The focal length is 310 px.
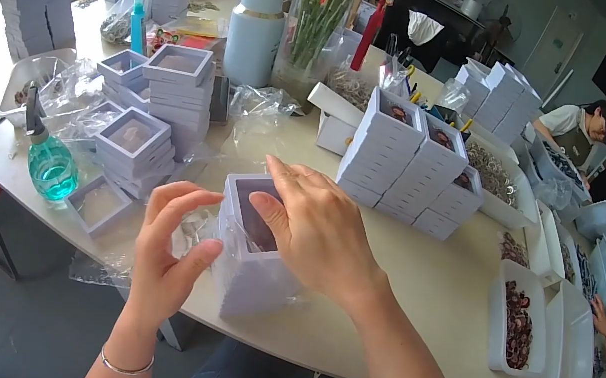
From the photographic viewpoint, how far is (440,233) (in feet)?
1.92

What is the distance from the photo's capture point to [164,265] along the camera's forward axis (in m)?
0.23

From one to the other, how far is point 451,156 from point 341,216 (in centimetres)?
29.5

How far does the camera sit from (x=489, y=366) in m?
0.44

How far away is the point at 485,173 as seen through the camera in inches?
28.78

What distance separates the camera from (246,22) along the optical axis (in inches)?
23.79

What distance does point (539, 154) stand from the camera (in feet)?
2.92

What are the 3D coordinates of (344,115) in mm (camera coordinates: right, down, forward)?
(85, -145, 602)

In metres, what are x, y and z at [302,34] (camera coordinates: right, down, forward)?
(0.007, -0.313, 0.573)

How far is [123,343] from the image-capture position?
23.1 cm

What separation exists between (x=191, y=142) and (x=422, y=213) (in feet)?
1.46

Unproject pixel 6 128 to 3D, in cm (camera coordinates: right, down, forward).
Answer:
(-61.3, -12.7, 41.0)

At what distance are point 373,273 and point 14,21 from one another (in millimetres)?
939

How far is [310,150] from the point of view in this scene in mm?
645

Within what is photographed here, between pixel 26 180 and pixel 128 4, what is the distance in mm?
561

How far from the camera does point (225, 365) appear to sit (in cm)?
54.1

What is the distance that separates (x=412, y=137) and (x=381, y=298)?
0.30 m
